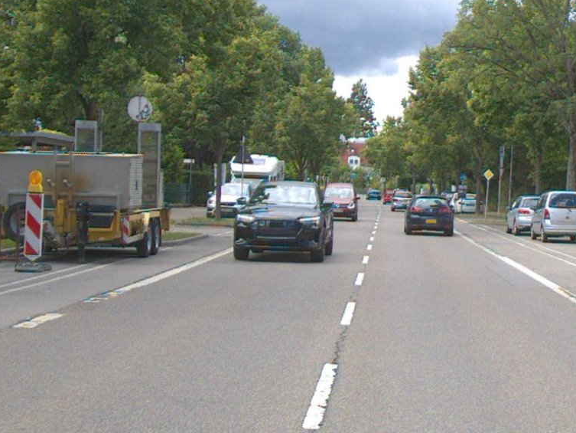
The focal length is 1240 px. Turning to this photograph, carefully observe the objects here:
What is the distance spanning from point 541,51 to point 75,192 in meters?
32.0

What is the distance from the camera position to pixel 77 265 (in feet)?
79.5

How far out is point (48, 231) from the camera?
75.7ft

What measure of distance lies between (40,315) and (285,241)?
1234cm

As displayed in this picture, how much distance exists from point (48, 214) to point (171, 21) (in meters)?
9.13

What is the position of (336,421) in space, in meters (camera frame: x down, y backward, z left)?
(1.33, -8.47, -0.34)

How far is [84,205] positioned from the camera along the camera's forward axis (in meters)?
24.3

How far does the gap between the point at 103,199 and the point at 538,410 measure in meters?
16.6

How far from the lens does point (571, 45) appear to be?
61.4m

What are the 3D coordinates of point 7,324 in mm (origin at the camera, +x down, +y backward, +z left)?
(1100, -13772, 2991)

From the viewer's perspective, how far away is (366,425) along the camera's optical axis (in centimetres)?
831

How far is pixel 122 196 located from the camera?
80.5 ft

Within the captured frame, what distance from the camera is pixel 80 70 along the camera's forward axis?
36063 mm

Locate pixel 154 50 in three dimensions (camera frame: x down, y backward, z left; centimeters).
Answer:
(-407, -3241, 342)

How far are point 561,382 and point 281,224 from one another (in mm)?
16757

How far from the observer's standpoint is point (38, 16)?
3243 cm

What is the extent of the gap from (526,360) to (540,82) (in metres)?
51.3

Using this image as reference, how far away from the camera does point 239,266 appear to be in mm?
25188
